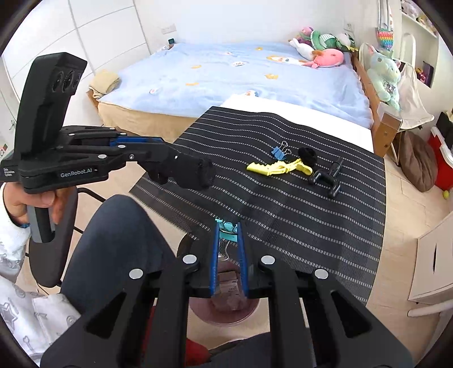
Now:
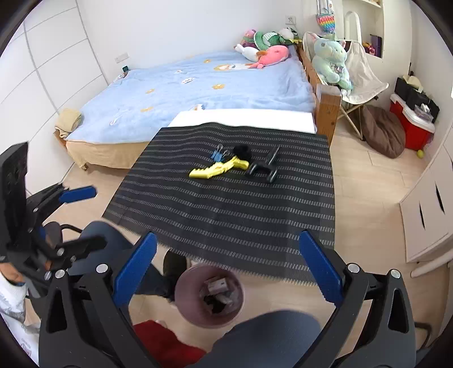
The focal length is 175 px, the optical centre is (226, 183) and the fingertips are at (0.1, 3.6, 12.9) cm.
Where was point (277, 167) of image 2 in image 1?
[339, 181]
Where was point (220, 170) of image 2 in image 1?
[282, 170]
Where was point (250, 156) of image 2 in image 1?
[315, 162]
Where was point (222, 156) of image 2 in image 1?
[284, 155]
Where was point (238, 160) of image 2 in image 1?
[302, 164]
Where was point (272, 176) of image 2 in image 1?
[335, 190]
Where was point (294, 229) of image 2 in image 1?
[347, 253]
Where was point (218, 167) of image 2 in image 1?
[281, 167]
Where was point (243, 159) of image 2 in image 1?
[306, 163]
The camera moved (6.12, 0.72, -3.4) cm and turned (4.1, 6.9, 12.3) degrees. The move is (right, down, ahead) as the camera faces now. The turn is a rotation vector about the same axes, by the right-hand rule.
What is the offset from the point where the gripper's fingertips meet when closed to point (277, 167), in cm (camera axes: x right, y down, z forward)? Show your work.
In image 1: (339, 181)
Lens distortion: too large to triangulate
Depth by eye ≈ 29.7 cm
Right of the camera ≈ 9.0 cm
Down from the camera ≈ -2.8 cm
From the fingertips = (right, down, depth) - fingertips = (9.0, -2.8, 29.7) - (0.1, 3.6, 12.9) = (8.9, -6.4, 16.8) cm
Between the fingers? no
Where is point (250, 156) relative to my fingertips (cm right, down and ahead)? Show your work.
In image 1: (315, 162)
Lens distortion: too large to triangulate
Depth by eye ≈ 31.1 cm
Right of the camera ≈ 4.4 cm
Down from the camera ≈ -4.9 cm
From the fingertips = (right, down, depth) - fingertips = (4.4, -4.9, 31.1) - (0.1, 3.6, 12.9) = (4.3, -8.5, 18.2) cm
Between the fingers? no
